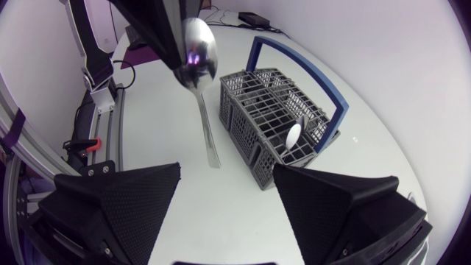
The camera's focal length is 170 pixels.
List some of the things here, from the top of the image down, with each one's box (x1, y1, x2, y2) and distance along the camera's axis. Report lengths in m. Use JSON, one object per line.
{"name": "black box", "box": [238, 12, 269, 27], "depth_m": 0.928}
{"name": "black keyboard", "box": [125, 26, 147, 51], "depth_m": 0.655}
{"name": "gray plastic cutlery basket", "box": [219, 36, 348, 190], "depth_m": 0.274}

